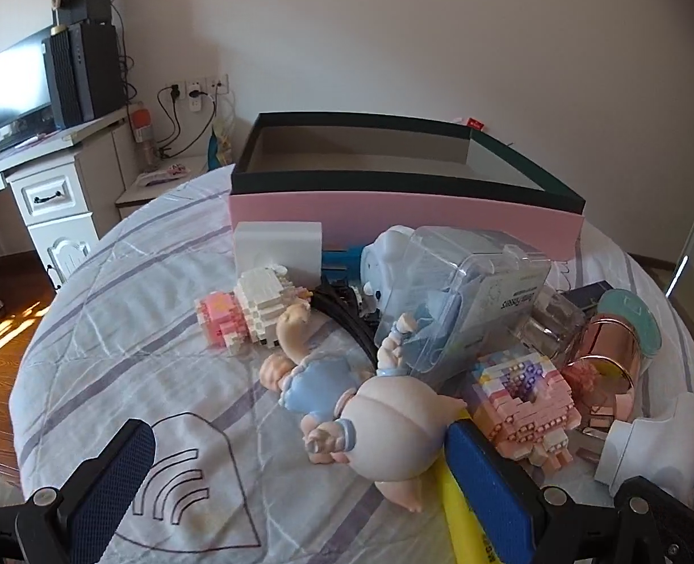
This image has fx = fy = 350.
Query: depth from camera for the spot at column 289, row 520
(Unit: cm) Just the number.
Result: 9.8
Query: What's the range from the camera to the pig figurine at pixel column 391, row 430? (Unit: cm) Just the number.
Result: 10.1
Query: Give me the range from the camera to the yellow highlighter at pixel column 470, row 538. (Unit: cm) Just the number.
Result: 8.8
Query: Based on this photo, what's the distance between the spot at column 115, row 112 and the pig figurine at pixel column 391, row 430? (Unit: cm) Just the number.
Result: 132.2
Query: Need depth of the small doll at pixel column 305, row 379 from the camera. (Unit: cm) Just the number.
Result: 12.6
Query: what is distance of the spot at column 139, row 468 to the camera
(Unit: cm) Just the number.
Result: 8.2
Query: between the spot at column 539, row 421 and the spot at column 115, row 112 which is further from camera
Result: spot at column 115, row 112
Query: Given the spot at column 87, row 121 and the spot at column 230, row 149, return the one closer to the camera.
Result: spot at column 87, row 121
